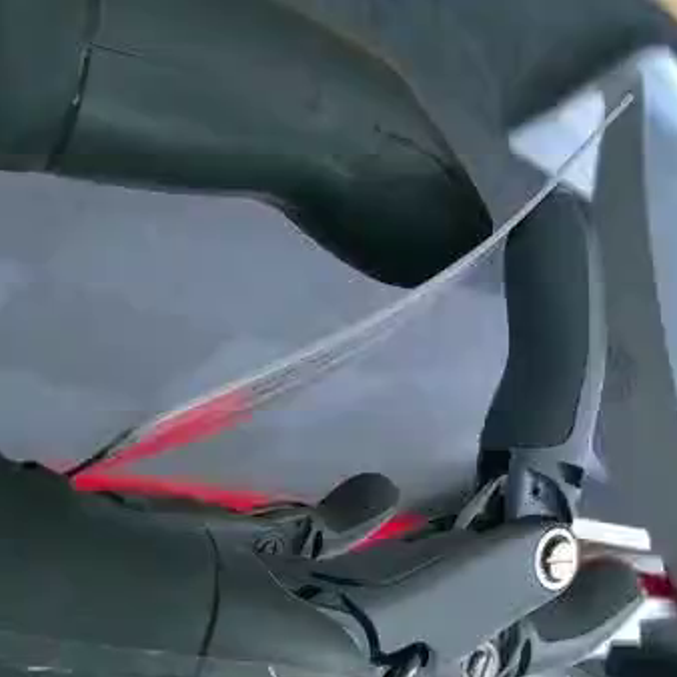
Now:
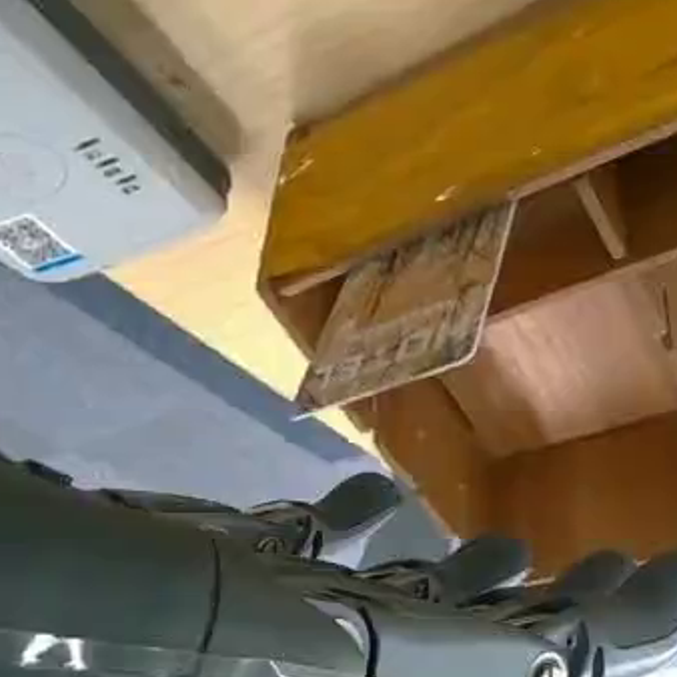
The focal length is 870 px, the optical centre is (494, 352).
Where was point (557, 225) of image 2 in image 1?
out of view
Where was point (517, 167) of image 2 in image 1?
out of view
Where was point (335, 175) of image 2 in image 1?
out of view
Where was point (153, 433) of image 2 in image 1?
[318, 300]
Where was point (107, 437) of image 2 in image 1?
[276, 314]
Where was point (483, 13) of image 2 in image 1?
out of view
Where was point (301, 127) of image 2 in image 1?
out of view
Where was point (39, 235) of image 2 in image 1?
out of view
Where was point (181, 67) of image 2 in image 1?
out of view
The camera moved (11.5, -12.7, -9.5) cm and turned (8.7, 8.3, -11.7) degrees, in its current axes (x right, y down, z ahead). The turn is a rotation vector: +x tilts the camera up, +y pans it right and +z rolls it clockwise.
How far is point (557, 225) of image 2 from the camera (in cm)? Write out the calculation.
Same point in image 1: out of view, so can't triangulate
Depth by eye ≈ 24.2 cm
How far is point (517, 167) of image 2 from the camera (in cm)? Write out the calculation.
Same point in image 1: out of view, so can't triangulate
Depth by eye ≈ 21.4 cm
